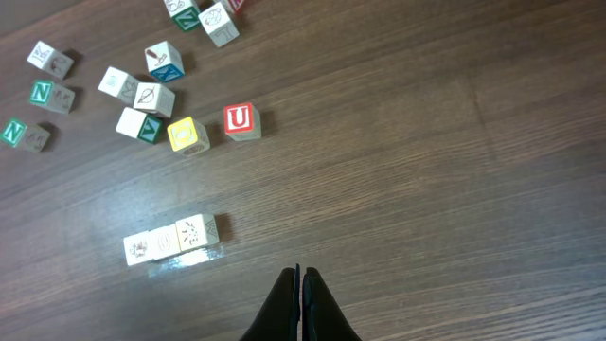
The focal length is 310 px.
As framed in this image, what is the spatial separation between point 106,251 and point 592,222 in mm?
489

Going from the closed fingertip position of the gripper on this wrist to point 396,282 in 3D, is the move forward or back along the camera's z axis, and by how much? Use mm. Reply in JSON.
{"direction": "forward", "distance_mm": 194}

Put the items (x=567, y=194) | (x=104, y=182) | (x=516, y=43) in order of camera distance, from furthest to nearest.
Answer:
(x=104, y=182)
(x=516, y=43)
(x=567, y=194)

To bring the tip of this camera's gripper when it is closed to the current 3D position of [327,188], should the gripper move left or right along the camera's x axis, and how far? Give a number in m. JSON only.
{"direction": "right", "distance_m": 0.028}

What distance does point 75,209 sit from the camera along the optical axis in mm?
366

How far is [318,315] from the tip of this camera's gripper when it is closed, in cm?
3.2

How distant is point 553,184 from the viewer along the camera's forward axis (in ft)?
0.917

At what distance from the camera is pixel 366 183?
0.310m

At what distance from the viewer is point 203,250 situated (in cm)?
32.8

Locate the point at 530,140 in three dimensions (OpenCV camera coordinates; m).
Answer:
(0.220, -0.028, 0.289)

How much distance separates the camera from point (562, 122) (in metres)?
0.287

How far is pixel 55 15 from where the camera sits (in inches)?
16.82

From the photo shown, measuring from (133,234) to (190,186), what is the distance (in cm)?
8.7

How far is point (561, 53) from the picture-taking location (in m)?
0.299

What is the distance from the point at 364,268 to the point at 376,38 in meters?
0.244

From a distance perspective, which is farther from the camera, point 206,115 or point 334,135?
point 206,115

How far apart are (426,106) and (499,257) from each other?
0.157 m

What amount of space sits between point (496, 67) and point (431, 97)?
2.77 inches

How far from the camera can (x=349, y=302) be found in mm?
293

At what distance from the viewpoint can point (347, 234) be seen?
30.4 centimetres

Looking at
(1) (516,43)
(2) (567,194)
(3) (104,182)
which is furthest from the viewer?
(3) (104,182)

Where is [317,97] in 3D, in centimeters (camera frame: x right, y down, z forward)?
(1.9, -7.9, 33.6)

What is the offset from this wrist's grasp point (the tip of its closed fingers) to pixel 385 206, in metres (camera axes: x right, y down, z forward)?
(0.085, 0.002, 0.208)

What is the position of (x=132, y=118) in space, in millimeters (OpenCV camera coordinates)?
(-186, -56, 338)

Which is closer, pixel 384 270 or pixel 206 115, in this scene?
pixel 384 270

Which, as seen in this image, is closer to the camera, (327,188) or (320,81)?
(327,188)

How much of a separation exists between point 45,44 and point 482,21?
1.685 feet
